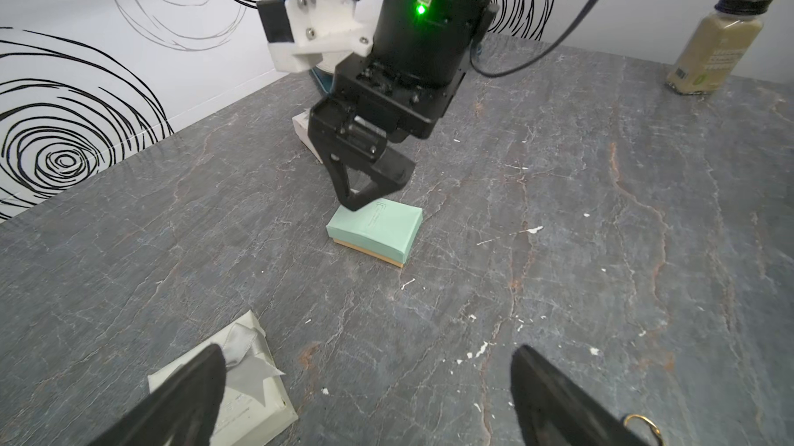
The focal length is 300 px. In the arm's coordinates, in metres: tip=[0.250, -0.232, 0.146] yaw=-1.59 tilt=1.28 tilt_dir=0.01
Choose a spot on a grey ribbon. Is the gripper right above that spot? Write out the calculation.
Grey ribbon: at (243, 382)
Spot straight below the gripper: (395, 437)
Offset right in the image ≈ -0.093 m
Offset up in the image ≈ 0.023 m
Image right, in the arm's axes = (cos(yaw), sin(yaw)) = (cos(-1.59), sin(-1.59)) = (-0.019, -1.000)
Image up, in the arm's axes = (-sin(yaw), cos(yaw)) = (1.000, -0.019)
Move = offset right * image right + offset up * image up = -0.093 * (-0.019, -1.000) + 0.023 * (1.000, -0.019) = (0.025, 0.093) m
Target = tip + move = (0.250, -0.232) + (0.025, 0.093) = (0.275, -0.139) m
Length of the move = sqrt(0.025^2 + 0.093^2) = 0.096 m
Lined up (within 0.02 m)? 0.096 >= 0.02, so no
